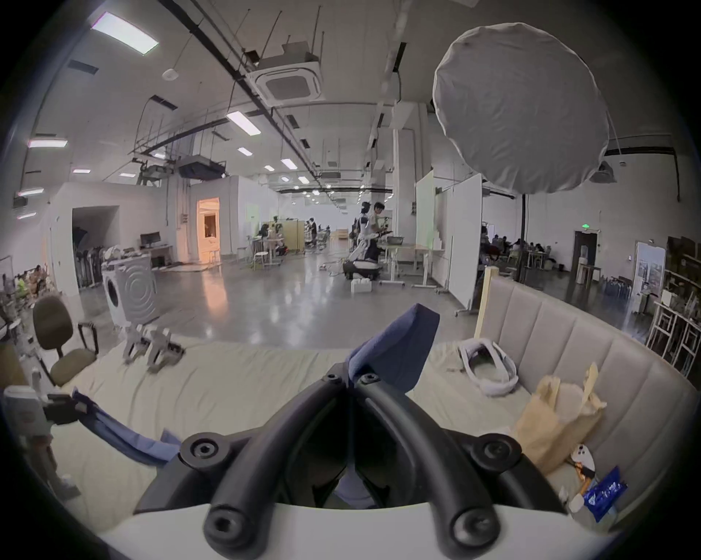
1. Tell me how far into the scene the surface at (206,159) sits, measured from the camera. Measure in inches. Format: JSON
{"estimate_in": 184.3}
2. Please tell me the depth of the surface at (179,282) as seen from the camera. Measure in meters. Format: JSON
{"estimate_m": 3.706}
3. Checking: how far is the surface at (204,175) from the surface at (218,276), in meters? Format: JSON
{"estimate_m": 3.888}
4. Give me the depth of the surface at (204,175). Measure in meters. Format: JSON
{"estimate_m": 5.196}
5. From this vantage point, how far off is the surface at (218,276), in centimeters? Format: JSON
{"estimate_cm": 428.8}
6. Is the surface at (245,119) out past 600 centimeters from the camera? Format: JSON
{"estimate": false}
